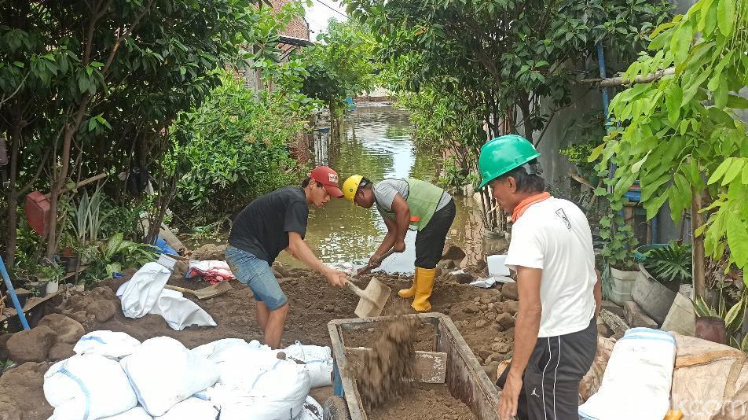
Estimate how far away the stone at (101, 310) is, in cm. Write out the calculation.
Opposite edges: (85, 310), (117, 310)
Physical span ≈ 25.6 cm
Span in pixels = 117 − 85 = 32 px
Focal length ≈ 630 px
Distance from the camera = focal length × physical span / span in pixels = 630 × 25.6 / 32 = 504.0 cm
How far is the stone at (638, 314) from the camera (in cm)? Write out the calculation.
Opposite edges: (626, 301), (654, 328)
Physical span ≈ 31.2 cm
Span in pixels = √((654 − 626)² + (328 − 301)²) = 39 px
Distance from the camera = focal length × physical span / span in pixels = 630 × 31.2 / 39 = 504.0 cm
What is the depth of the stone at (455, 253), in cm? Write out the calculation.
Opposite edges: (442, 254), (466, 254)
Physical span ≈ 30.9 cm
Span in pixels = 466 − 442 = 24 px
Distance from the camera = focal length × physical span / span in pixels = 630 × 30.9 / 24 = 811.1 cm
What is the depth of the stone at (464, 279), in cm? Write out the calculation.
Opposite edges: (451, 279), (474, 278)
Physical span ≈ 25.5 cm
Span in pixels = √((474 − 451)² + (279 − 278)²) = 23 px
Distance from the camera = focal length × physical span / span in pixels = 630 × 25.5 / 23 = 698.5 cm
